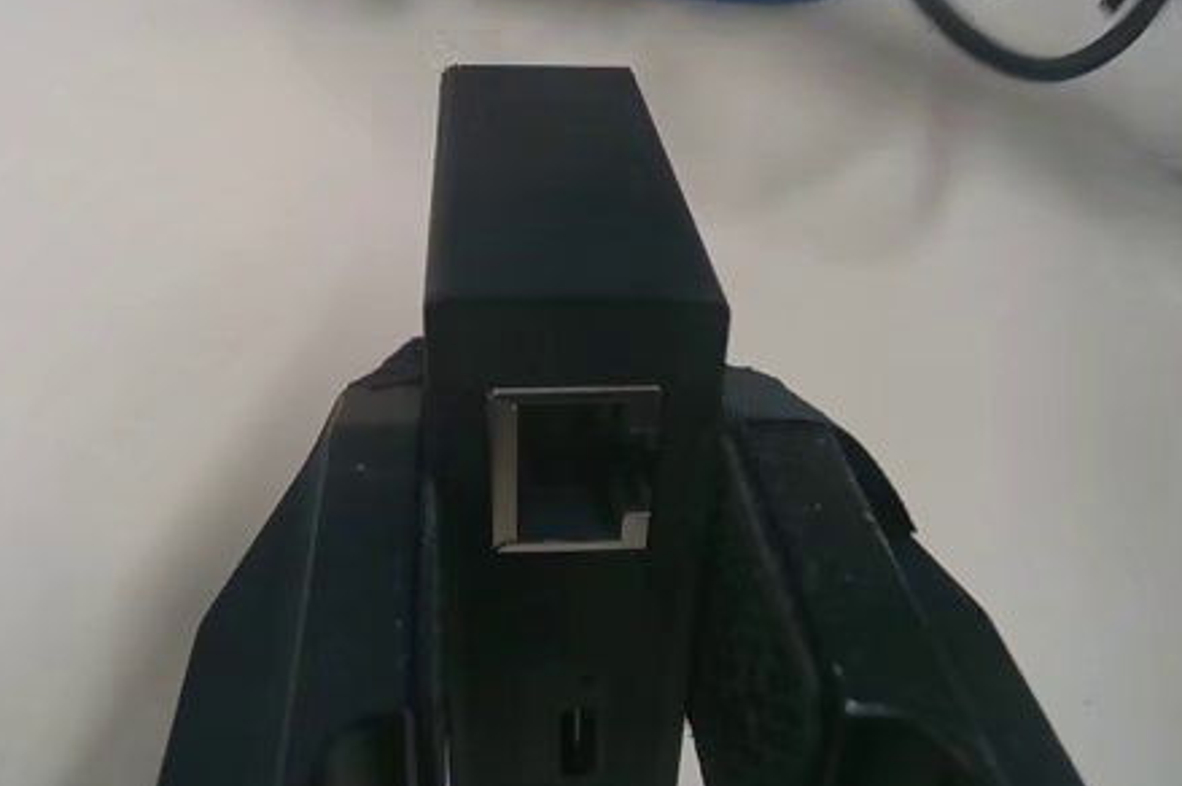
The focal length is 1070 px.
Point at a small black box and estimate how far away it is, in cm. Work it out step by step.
Location: (574, 294)
Edges: (428, 456), (711, 462)
Span in pixels = √((711 - 428)² + (462 - 456)²) = 283 px
Physical span ≈ 1.9 cm
Distance = focal length × physical span / span in pixels = 1070 × 1.9 / 283 = 7.2 cm
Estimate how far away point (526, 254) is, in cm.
7.4
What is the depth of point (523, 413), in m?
0.071
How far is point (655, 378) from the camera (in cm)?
7.1
